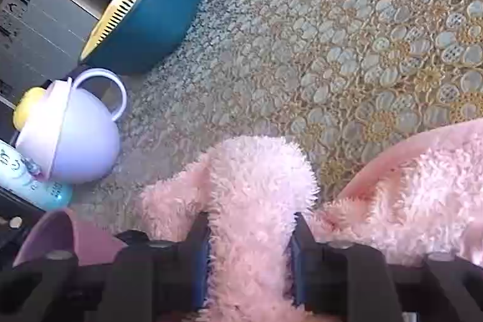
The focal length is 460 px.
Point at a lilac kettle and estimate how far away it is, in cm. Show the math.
Pixel: (75, 130)
Edges: (62, 183), (78, 76)
Apparent span = √((78 - 62)² + (183 - 76)²) = 108 px
Real span ≈ 11.2 cm
Depth = focal length · real span / apparent span = 460 · 11.2 / 108 = 47.7 cm
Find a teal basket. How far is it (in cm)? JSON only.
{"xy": [150, 12], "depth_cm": 48.5}
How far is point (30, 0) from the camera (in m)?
3.14
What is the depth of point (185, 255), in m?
0.10
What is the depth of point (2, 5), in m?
3.33
